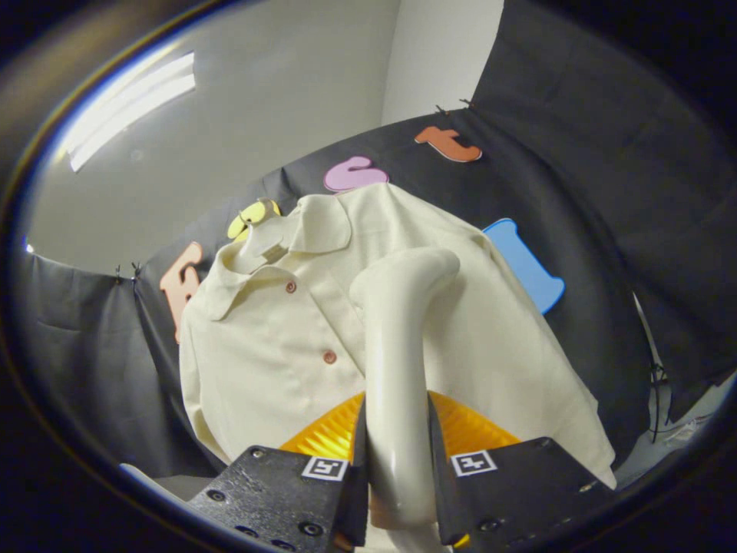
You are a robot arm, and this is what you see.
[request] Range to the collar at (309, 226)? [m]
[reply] Approx. 0.295 m.
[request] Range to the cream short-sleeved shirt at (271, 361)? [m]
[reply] Approx. 0.234 m.
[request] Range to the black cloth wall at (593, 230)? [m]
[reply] Approx. 0.525 m.
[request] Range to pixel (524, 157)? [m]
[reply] Approx. 0.677 m.
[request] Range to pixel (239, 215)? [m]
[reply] Approx. 0.766 m.
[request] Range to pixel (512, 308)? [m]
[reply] Approx. 0.206 m.
